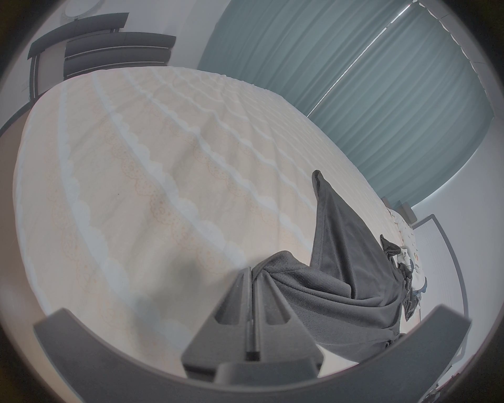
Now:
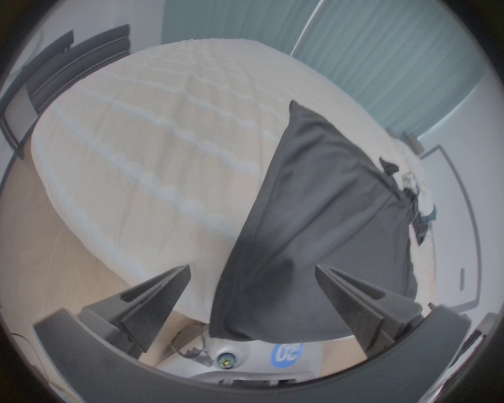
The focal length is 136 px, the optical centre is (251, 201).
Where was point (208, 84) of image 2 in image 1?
[229, 133]
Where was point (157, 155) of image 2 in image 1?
[132, 232]
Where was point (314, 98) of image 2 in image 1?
[329, 170]
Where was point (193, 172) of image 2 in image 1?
[180, 276]
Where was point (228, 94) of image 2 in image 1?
[249, 152]
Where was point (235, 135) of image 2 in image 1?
[248, 218]
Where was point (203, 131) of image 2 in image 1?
[208, 204]
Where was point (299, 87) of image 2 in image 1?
[316, 155]
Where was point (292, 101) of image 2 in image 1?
[313, 175]
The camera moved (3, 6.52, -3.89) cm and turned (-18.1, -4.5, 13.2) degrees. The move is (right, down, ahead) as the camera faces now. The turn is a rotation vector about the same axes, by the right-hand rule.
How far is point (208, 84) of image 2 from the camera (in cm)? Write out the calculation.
Same point in image 1: (229, 133)
Lens distortion: too large to triangulate
Depth ≈ 20.9 cm
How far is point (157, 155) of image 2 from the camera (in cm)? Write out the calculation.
Same point in image 1: (132, 232)
Lens distortion: too large to triangulate
Depth ≈ 13.0 cm
